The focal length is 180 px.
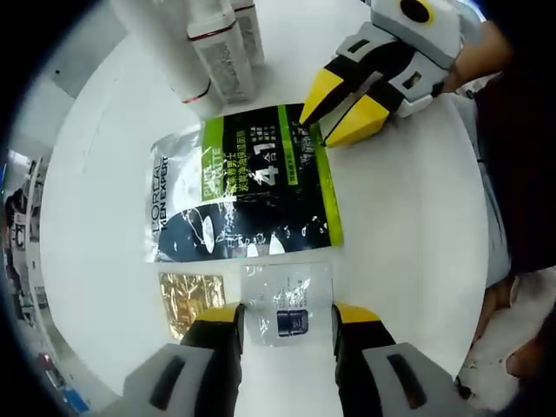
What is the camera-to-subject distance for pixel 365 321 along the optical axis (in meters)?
0.08

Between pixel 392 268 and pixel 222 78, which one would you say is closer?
pixel 222 78

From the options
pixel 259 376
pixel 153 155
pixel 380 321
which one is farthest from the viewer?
pixel 153 155

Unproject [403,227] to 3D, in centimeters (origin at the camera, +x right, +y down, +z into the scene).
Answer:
(9.1, 0.6, 12.2)

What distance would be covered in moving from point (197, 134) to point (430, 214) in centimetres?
21.3

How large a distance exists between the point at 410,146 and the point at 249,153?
0.457 feet

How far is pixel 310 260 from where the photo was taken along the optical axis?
4.82 inches

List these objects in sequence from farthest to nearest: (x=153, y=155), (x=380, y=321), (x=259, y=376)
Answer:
(x=153, y=155)
(x=259, y=376)
(x=380, y=321)

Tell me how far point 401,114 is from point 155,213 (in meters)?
0.21

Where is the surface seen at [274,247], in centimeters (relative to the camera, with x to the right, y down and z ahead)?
(-0.7, 1.8, 12.2)

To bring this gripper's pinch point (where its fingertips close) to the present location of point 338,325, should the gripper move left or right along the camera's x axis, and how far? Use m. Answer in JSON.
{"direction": "right", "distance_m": 0.031}

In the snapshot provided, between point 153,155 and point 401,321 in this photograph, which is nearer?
point 401,321

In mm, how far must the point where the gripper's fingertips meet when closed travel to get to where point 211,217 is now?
73

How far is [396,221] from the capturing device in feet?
0.40

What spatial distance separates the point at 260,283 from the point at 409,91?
169 mm

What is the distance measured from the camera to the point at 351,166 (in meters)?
0.13

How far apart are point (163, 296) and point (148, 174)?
112mm

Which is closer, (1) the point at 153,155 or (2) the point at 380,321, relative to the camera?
(2) the point at 380,321

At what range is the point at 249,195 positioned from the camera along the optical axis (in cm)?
12.5

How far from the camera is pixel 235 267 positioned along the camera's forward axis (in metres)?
0.12

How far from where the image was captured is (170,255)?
4.91 inches

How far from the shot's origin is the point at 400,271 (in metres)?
0.12

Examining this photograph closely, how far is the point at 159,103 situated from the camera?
14.3 cm

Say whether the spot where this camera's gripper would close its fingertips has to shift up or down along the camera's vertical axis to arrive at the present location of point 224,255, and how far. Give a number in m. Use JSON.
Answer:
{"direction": "up", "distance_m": 0.025}

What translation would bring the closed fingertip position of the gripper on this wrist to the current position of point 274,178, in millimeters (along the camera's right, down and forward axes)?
(-5, -79, 2)

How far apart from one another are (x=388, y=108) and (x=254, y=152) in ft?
0.33

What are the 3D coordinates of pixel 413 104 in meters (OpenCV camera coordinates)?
(0.085, -0.076, 0.081)
